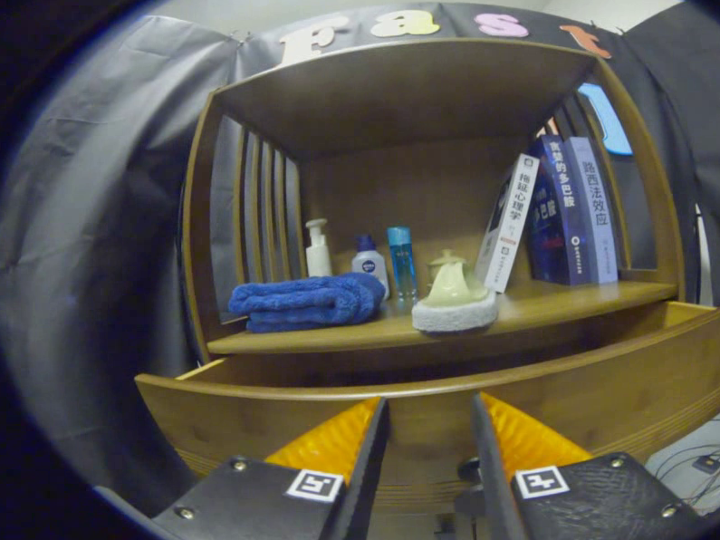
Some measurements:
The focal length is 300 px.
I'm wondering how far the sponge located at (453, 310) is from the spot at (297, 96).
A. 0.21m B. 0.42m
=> B. 0.42m
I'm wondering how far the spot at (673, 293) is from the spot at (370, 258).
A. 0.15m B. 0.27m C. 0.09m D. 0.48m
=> D. 0.48m
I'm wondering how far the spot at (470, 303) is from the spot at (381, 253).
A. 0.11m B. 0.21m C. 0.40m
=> C. 0.40m
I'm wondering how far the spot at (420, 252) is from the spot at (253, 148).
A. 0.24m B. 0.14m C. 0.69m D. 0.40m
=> D. 0.40m
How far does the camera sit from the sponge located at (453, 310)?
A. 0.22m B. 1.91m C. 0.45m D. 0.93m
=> A. 0.22m
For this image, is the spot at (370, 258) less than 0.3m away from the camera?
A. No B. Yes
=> A. No
